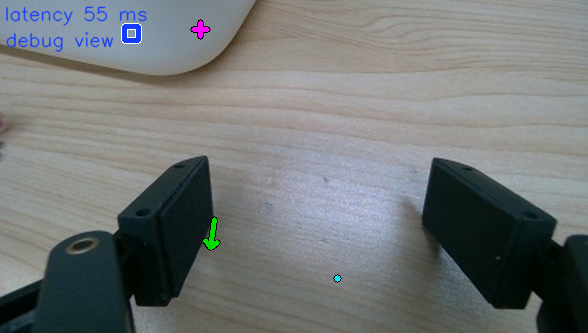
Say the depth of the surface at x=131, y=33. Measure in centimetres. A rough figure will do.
About 11 centimetres from the camera.
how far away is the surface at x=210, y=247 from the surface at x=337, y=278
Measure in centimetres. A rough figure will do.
They're about 4 centimetres apart.
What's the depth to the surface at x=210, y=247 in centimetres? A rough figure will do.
10 centimetres from the camera.
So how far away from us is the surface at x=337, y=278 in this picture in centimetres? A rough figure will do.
9 centimetres.
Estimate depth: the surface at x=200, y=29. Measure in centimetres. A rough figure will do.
11 centimetres or so.
